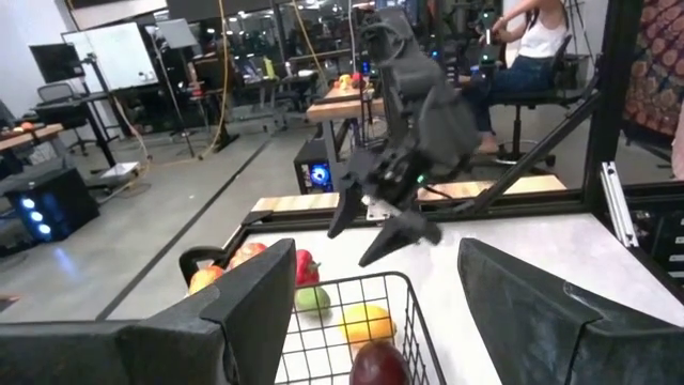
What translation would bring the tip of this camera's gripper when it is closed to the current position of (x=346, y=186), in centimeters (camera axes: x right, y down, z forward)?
(-0.9, -3.2, 36.4)

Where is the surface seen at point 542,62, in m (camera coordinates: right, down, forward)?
(1.278, -0.866, 2.230)

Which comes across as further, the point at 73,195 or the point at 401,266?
the point at 73,195

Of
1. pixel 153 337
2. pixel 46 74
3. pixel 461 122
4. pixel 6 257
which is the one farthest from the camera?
pixel 46 74

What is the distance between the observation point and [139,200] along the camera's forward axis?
3.205 metres

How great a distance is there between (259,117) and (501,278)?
4.941 meters

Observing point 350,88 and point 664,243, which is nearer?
point 664,243

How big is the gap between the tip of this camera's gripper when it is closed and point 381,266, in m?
0.523

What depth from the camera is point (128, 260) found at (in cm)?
230.2

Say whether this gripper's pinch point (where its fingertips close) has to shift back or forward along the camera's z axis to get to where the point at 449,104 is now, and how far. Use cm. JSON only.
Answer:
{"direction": "forward", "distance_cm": 26.7}

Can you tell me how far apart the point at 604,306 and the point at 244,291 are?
0.069 m

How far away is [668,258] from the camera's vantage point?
0.671 m

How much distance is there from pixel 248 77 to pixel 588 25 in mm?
3315

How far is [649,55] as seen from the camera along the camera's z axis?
2.434 meters

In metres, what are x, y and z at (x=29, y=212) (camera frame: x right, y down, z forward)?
(-2.367, 0.123, 2.564)

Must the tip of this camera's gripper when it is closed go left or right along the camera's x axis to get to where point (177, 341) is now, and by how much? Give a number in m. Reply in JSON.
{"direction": "left", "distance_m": 0.032}

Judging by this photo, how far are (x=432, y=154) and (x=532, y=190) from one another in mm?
502

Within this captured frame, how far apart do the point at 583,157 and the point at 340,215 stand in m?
2.752

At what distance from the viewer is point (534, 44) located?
2.206m

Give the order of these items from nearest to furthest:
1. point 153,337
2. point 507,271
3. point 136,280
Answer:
1. point 153,337
2. point 507,271
3. point 136,280

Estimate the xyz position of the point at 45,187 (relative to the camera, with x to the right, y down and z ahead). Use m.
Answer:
(-2.248, -0.061, 2.563)

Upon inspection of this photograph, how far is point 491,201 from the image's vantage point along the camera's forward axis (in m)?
0.702

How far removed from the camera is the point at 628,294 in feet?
1.587

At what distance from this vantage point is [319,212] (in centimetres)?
81.0

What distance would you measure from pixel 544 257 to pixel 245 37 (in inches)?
161.57

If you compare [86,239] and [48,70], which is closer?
[86,239]

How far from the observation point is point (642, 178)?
225.4cm
